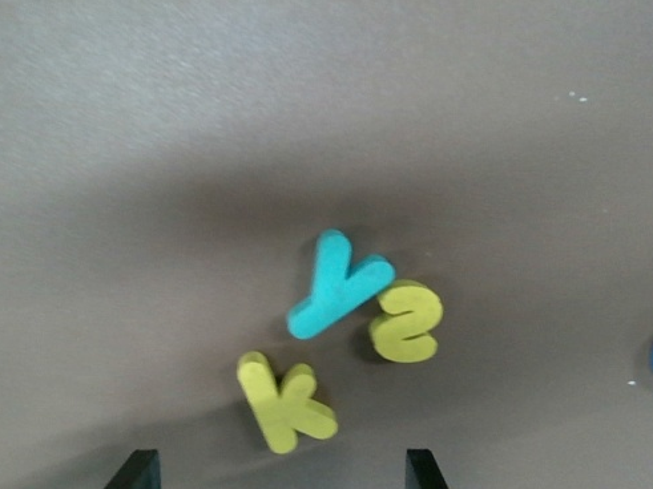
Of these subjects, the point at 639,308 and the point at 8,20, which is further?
the point at 639,308

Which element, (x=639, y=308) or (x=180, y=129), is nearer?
(x=180, y=129)

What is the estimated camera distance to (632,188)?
16.1 centimetres

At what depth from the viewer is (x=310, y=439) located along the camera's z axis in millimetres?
163

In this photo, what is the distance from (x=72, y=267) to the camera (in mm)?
142

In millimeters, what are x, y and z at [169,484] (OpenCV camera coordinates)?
(-50, 77, 159)

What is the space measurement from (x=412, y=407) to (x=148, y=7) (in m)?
0.14

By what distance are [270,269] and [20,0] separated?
92mm

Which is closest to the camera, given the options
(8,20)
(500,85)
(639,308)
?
(8,20)

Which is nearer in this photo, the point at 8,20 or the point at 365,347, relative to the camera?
the point at 8,20

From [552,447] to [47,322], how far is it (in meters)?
0.17

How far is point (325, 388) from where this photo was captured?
161 mm

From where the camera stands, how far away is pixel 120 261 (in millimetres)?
144

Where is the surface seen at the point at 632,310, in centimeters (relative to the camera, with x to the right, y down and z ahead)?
(10.1, 2.2, 17.1)

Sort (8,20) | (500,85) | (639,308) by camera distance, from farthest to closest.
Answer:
(639,308)
(500,85)
(8,20)

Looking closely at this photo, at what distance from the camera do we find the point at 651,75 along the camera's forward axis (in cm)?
15.5

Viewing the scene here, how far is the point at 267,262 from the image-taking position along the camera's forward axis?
0.15 meters

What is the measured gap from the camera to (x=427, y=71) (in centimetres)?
14.5

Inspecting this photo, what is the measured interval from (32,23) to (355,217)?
0.10 m

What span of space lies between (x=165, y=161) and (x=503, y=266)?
105 millimetres

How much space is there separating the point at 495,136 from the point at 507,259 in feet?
0.12

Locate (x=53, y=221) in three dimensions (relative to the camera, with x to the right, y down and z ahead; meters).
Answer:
(-0.074, -0.006, 0.139)

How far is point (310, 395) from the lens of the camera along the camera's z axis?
15.4cm
